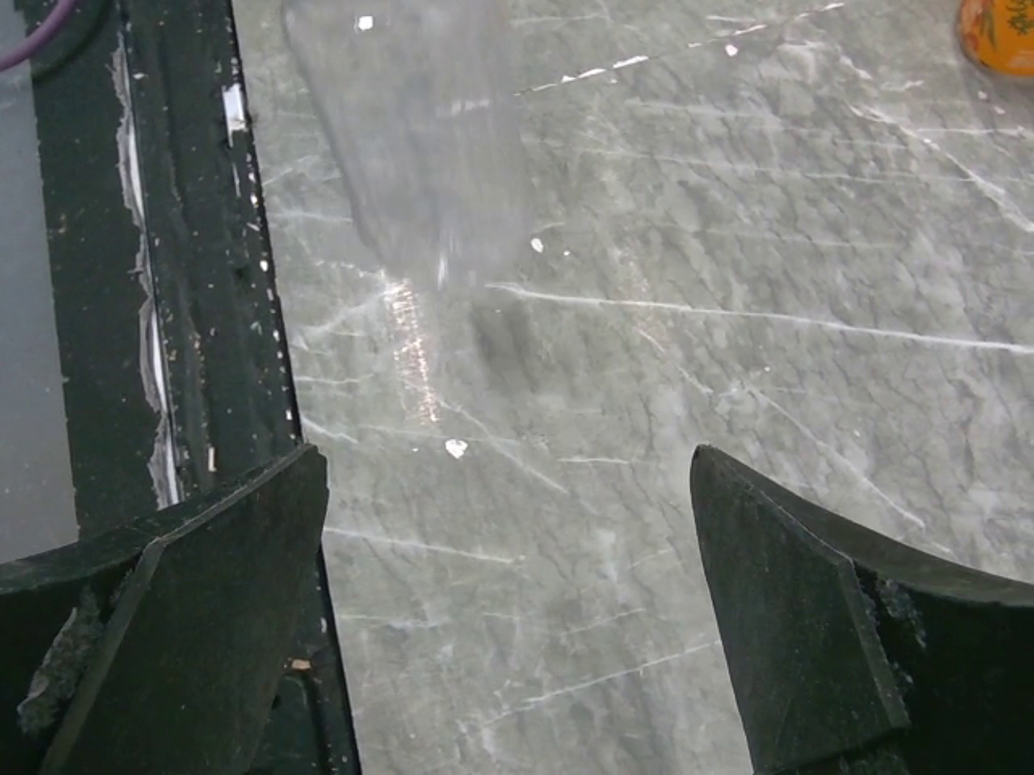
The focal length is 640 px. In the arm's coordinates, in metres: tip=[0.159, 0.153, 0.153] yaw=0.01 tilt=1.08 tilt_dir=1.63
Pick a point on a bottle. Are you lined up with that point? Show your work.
Bottle: at (407, 76)
Spot straight below the gripper: (551, 487)
Offset right in the picture ≈ -0.076 m
Offset up in the picture ≈ 0.218 m
Picture right, in the arm's axes = (cos(yaw), sin(yaw)) = (cos(0.01), sin(0.01)) = (1.000, 0.010)
Picture up, in the arm's axes = (-sin(yaw), cos(yaw)) = (-0.010, 1.000)
Move = offset right × picture right + offset up × picture up = -0.076 × (1.000, 0.010) + 0.218 × (-0.010, 1.000) = (-0.078, 0.217) m
New position = tip + move = (0.159, 0.153) + (-0.078, 0.217) = (0.081, 0.370) m
Length of the move = √((-0.078)² + 0.217²) = 0.231 m
Lined up (within 0.02 m)? 0.231 ≥ 0.02, so no
